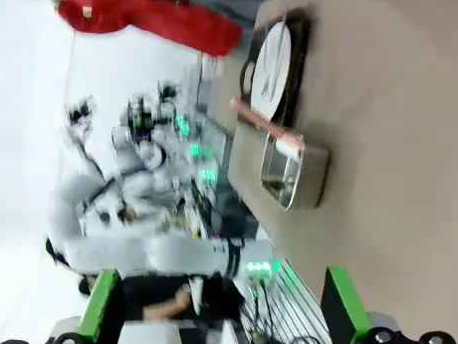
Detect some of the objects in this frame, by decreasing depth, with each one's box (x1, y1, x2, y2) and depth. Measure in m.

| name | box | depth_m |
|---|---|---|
| white plate | [251, 22, 291, 121] | 0.869 |
| black tray | [239, 8, 311, 128] | 0.756 |
| metal rectangular container | [260, 135, 330, 210] | 0.705 |
| brush with wooden handle | [229, 98, 304, 153] | 0.596 |

